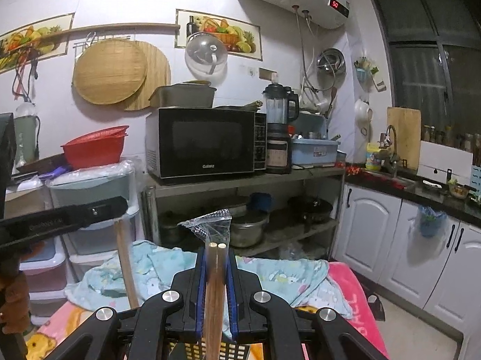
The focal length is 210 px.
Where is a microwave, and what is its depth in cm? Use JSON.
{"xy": [191, 144], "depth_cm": 76.0}
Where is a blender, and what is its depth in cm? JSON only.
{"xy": [278, 97], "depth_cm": 91.6}
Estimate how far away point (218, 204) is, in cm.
110.4
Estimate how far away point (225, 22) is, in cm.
98.6
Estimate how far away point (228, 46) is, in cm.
104.7
